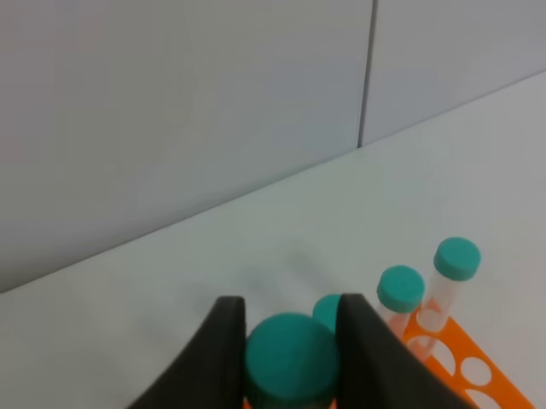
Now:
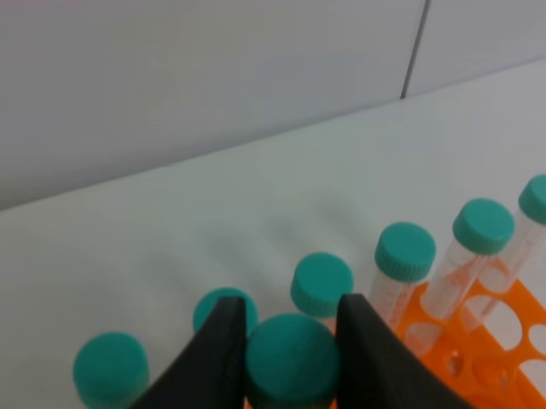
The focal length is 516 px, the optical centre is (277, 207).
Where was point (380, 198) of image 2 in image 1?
[341, 244]
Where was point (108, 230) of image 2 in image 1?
[102, 300]
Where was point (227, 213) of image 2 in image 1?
[206, 273]
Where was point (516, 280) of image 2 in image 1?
[449, 318]
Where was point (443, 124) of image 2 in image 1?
[396, 168]
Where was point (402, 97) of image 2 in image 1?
[358, 146]
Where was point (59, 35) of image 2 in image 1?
[44, 144]
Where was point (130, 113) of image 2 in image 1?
[113, 195]
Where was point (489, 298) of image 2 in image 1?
[428, 337]
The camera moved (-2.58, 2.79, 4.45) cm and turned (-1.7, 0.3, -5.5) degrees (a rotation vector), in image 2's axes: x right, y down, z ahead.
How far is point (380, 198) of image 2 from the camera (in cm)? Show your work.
Same point in image 1: (341, 244)
Lens distortion: small
Corrected for the turn = (341, 244) rotated by (1.7, -0.3, 5.5) degrees = (335, 234)
Shift in x = 335 − 380 = -45 px
Pixels from centre = 335 − 277 = 58 px
Depth = (focal length × move right − pixels from centre × move ahead) ÷ shift = (516 × (-2.58) − 58 × 4.45) ÷ (-45) = (-1331.28 − 258.1) ÷ (-45) = -1589.38 ÷ (-45) = 35.3 cm
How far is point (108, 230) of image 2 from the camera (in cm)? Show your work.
Same point in image 1: (102, 300)
Lens distortion: small
Corrected for the turn = (102, 300) rotated by (1.7, -0.3, 5.5) degrees = (92, 267)
Shift in y = 267 − 230 = 37 px
Pixels from centre = 267 − 207 = 60 px
Depth = (focal length × move down − pixels from centre × move ahead) ÷ shift = (516 × 2.79 − 60 × 4.45) ÷ 37 = (1439.64 − 267) ÷ 37 = 1172.64 ÷ 37 = 31.7 cm
